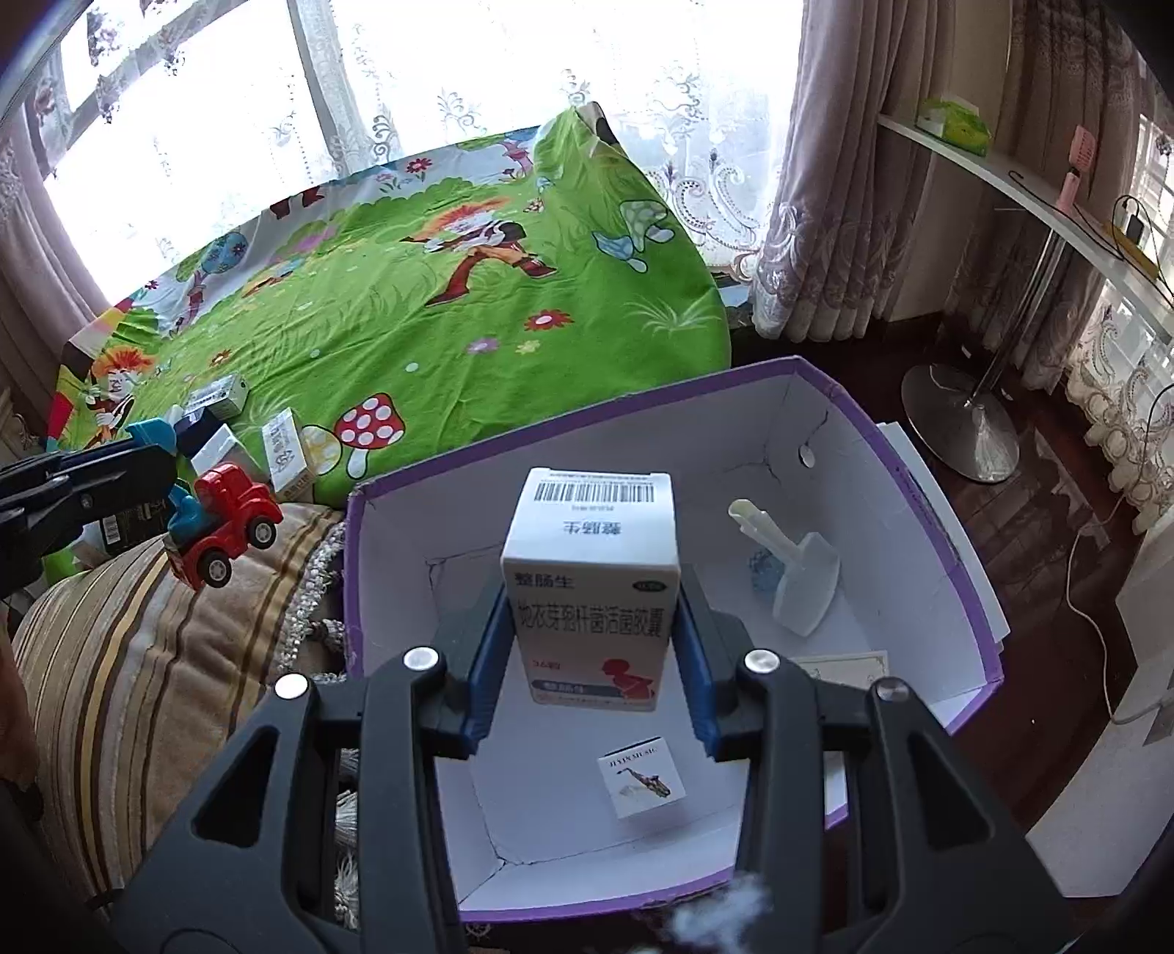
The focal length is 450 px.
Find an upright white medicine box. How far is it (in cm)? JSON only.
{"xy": [591, 588], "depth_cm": 9.9}
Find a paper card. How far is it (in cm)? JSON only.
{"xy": [844, 668], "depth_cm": 21.1}
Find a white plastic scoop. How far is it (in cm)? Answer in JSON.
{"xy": [800, 580], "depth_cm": 27.5}
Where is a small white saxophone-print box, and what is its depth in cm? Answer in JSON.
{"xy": [643, 782], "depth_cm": 19.9}
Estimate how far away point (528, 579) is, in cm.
10.0
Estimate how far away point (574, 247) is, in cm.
38.2
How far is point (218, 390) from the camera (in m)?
0.300
